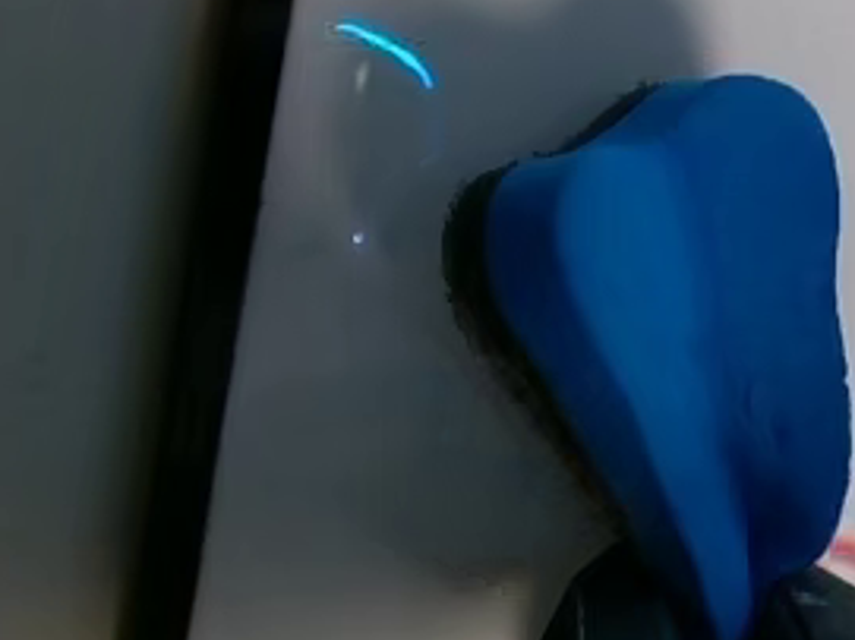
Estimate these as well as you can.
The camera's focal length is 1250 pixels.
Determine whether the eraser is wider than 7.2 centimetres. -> no
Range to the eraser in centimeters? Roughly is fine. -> 11
